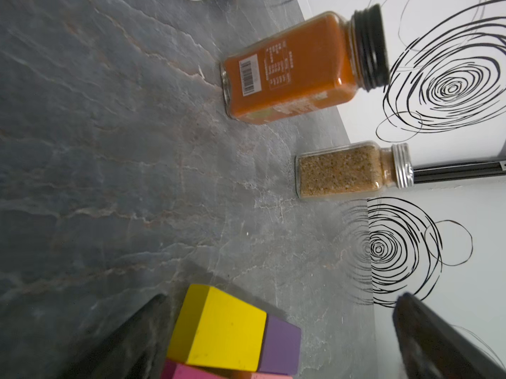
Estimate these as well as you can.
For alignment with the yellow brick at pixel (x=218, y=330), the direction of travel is left.
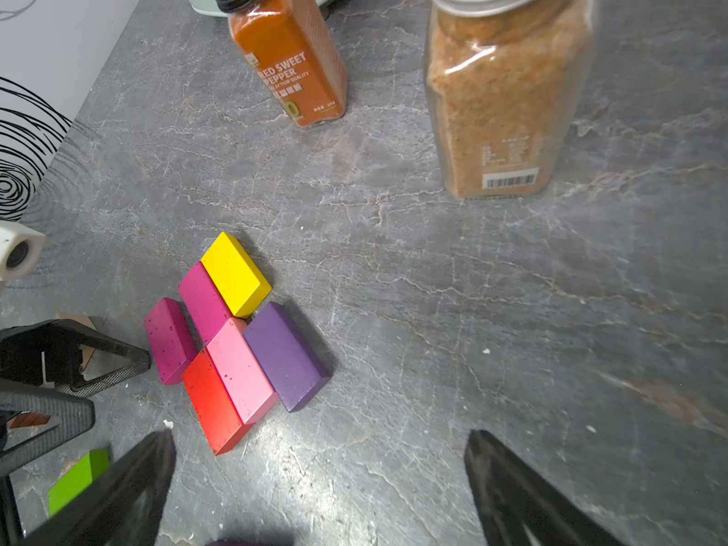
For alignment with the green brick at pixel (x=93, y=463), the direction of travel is left.
